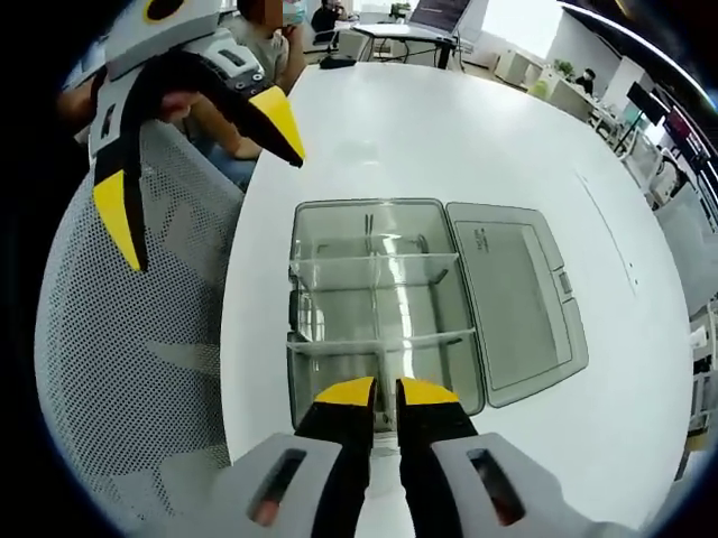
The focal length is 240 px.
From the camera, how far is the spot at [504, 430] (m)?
The spot at [504, 430] sits about 0.149m away.
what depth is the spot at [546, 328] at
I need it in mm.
The camera is 161mm from the spot at [546, 328].
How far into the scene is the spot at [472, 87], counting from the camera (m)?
Close to 0.448m.
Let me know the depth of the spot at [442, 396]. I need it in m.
About 0.085m.
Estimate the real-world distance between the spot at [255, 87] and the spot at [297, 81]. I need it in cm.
I'd say 48.6cm.
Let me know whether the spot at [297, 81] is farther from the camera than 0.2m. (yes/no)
yes
